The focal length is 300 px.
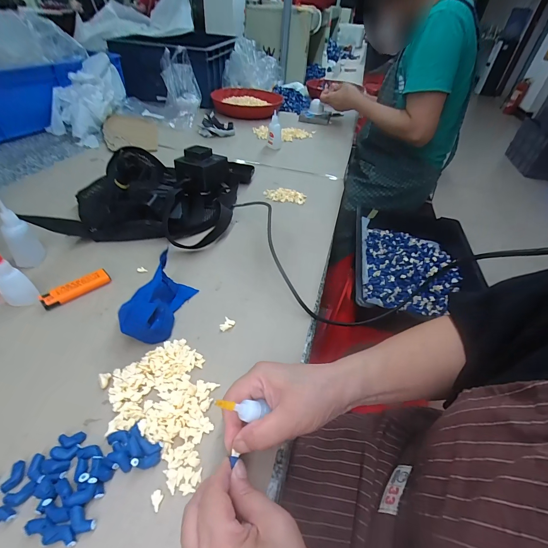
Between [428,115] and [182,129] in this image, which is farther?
[182,129]

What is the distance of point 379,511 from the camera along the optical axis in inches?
12.10

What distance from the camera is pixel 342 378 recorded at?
25.6 centimetres

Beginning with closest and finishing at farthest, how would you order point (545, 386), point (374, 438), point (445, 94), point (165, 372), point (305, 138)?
point (545, 386) < point (165, 372) < point (374, 438) < point (445, 94) < point (305, 138)

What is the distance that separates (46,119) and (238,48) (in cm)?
73.9

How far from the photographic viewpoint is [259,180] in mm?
659

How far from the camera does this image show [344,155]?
82.6cm

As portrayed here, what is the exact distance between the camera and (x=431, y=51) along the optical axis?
73.3cm

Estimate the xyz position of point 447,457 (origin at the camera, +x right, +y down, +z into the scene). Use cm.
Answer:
(12.8, 13.4, 21.9)

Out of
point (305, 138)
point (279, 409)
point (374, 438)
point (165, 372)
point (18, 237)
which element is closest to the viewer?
point (279, 409)

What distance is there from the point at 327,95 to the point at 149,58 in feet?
2.097

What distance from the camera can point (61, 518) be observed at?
0.223 m

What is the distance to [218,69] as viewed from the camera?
114.9cm

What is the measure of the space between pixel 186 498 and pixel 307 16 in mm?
1837

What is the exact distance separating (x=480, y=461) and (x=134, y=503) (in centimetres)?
25.5

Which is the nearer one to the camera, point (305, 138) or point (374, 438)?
point (374, 438)

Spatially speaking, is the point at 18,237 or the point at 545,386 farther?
the point at 18,237

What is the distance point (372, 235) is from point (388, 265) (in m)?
0.168

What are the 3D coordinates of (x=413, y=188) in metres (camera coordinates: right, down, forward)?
(0.455, -0.277, 0.970)

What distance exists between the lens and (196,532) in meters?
0.187

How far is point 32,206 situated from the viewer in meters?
0.544

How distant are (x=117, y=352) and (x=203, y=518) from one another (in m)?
0.206

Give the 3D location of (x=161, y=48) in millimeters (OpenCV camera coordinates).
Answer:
(-376, -752, 994)
